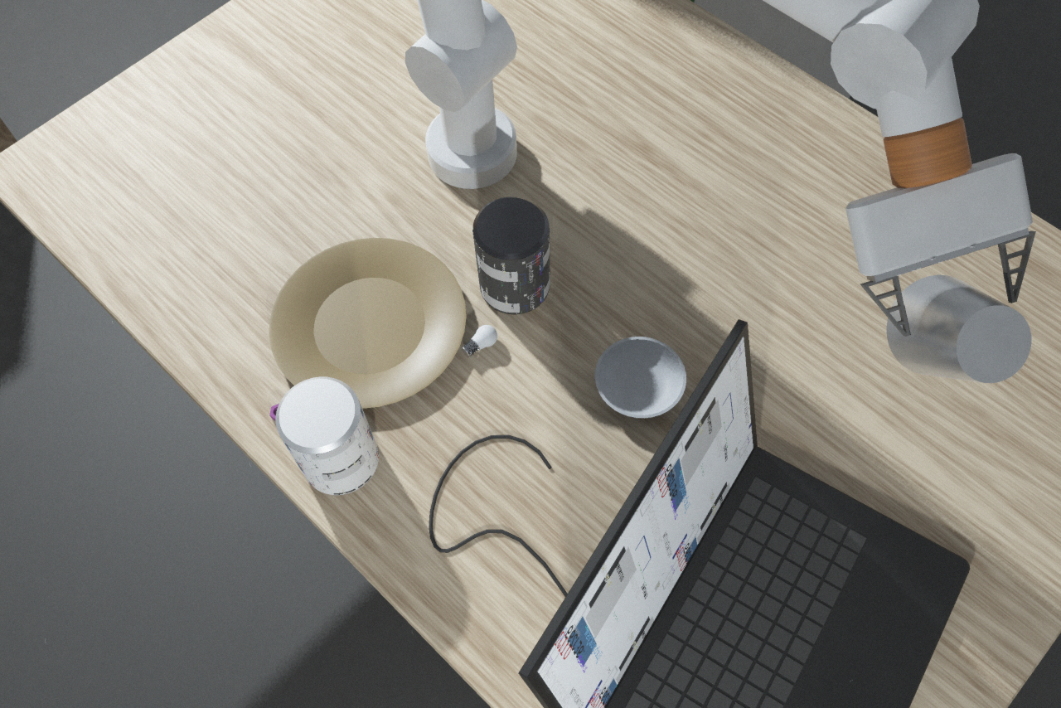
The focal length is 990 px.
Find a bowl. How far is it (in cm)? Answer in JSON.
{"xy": [640, 377], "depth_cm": 98.4}
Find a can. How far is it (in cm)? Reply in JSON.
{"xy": [512, 254], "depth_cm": 93.0}
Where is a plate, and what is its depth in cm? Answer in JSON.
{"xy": [369, 319], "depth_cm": 102.3}
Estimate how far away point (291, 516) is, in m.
1.557
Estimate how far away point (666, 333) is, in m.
1.011
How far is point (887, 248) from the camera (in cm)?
77.1
